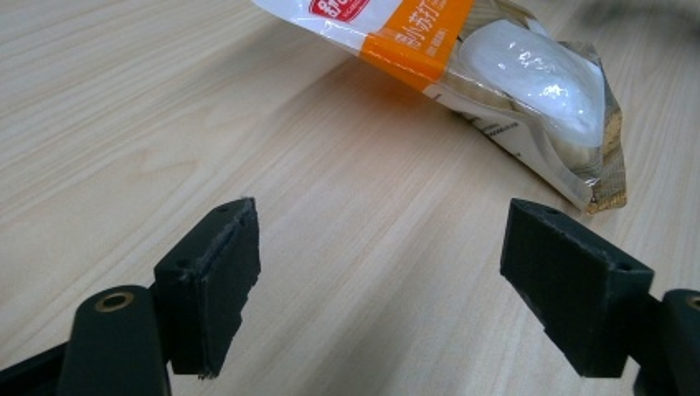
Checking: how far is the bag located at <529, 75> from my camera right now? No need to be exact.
174 mm.

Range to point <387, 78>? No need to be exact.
215 mm.

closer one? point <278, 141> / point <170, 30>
Point <278, 141>.

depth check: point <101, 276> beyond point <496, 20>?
No.

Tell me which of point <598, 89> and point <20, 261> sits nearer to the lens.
Point <20, 261>.

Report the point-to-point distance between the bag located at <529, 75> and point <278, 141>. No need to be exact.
127 mm.

